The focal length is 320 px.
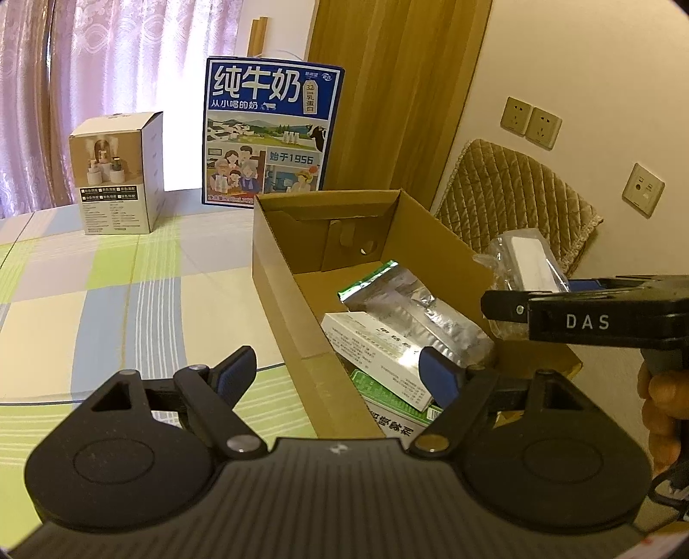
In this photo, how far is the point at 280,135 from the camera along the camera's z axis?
1.520ft

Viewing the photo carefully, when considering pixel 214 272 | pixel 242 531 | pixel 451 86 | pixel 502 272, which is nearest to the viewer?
pixel 242 531

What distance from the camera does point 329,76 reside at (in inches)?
16.18

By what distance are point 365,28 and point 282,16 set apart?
23.8 centimetres

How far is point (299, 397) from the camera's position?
295mm

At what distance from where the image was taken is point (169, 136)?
1.052 metres

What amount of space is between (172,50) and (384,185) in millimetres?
962

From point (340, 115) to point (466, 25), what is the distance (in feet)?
1.407

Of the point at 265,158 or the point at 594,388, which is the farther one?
the point at 594,388

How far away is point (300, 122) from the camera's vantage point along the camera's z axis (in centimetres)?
45.3

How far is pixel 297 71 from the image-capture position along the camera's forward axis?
1.318 feet

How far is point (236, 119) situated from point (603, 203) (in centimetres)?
71.2

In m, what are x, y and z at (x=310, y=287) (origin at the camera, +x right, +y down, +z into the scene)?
(-0.039, 0.016, 0.418)

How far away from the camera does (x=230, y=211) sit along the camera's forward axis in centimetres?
52.5

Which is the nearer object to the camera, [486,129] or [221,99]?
[221,99]

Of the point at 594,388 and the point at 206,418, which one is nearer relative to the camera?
the point at 206,418

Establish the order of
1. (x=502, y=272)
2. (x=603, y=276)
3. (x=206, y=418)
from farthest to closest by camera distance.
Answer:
(x=603, y=276)
(x=502, y=272)
(x=206, y=418)

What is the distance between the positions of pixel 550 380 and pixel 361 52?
661 mm

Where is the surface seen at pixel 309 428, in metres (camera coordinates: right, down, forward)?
(-0.028, 0.141, 0.270)

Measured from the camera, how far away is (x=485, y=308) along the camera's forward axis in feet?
0.552

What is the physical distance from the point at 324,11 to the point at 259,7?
1.551 feet

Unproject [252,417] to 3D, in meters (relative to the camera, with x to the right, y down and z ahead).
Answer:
(-0.080, 0.131, 0.269)

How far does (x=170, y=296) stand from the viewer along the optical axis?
0.356 m
